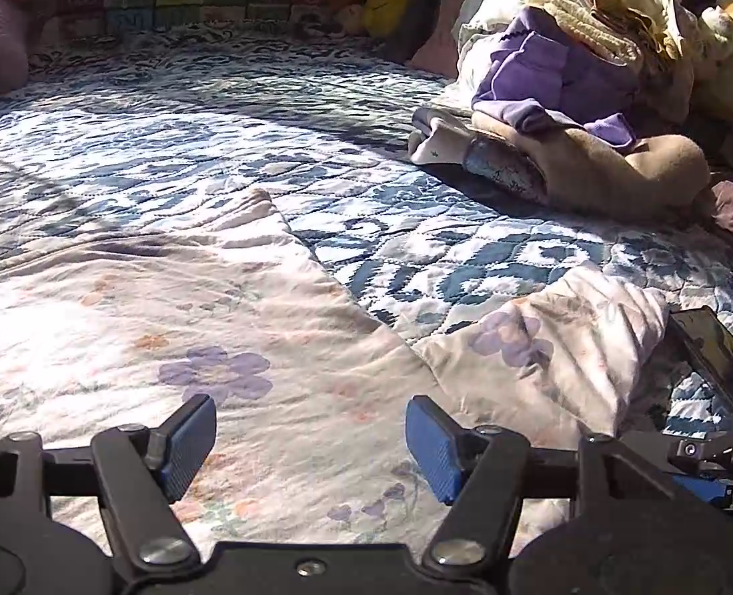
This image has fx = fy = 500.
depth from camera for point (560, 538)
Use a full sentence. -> From the viewpoint of this photo, point (560, 538) is 6.2 centimeters away.
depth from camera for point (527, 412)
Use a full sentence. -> From the viewpoint of this photo, point (527, 412) is 23.9 centimeters away.
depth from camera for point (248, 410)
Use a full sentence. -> From the viewpoint of this photo, point (248, 410) is 22.2 centimeters away.
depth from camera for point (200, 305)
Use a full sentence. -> From the viewpoint of this photo, point (200, 305) is 28.6 centimeters away.
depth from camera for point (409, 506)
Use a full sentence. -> From the viewpoint of this photo, point (409, 506) is 19.9 centimeters away.
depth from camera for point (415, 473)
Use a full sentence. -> From the viewpoint of this photo, point (415, 473) is 21.2 centimeters away.
